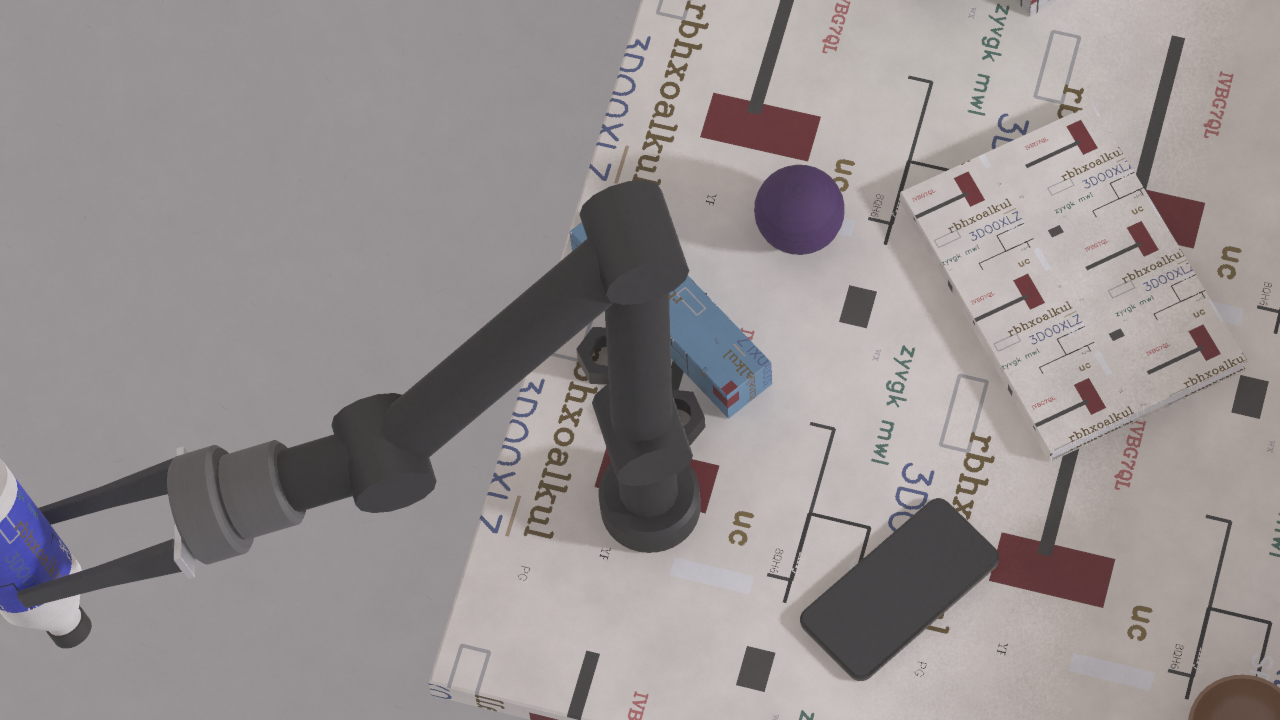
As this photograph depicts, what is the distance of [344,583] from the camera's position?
4.224 meters

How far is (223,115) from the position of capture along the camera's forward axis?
4426 mm

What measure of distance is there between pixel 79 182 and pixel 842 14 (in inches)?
38.38

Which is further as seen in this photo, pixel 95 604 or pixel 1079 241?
pixel 95 604

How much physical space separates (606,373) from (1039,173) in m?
0.370

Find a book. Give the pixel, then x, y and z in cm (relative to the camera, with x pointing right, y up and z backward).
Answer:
[1072, 282], at (32.8, 5.9, -358.9)

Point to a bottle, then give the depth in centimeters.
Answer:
[34, 566], 326.2 centimeters

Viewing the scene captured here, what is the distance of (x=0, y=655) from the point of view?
4210mm

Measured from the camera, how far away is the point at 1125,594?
3500mm

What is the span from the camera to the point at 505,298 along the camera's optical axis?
170.64 inches

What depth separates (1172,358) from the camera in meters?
3.559

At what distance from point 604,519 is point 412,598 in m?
0.723

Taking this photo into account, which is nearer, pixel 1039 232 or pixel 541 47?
pixel 1039 232

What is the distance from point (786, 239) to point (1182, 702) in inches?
18.16

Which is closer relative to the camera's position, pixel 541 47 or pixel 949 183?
pixel 949 183

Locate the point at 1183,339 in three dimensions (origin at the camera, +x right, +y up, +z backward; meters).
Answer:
(0.409, 0.015, -3.565)

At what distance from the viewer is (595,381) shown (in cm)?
358.5

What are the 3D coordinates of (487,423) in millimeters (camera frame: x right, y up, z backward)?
(-138, -57, -4283)

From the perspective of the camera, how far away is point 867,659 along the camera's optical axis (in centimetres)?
347.9
